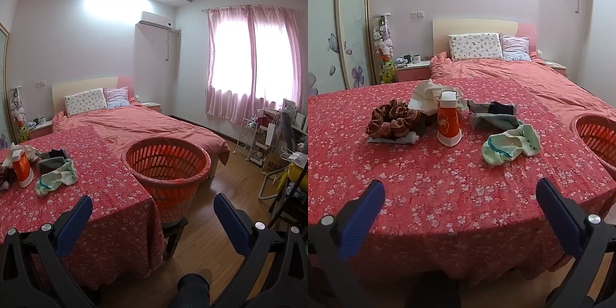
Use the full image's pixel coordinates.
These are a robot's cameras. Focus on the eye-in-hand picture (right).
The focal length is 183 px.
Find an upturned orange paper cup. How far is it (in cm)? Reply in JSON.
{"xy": [447, 120], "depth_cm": 33.4}
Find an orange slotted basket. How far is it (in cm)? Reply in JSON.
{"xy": [611, 146], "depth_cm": 45.5}
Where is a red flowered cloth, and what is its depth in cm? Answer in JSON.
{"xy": [343, 164], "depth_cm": 27.6}
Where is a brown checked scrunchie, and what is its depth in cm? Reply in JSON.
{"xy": [392, 120], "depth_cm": 34.5}
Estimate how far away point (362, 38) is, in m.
1.78
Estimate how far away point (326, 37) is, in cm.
105.9
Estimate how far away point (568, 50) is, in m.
2.49
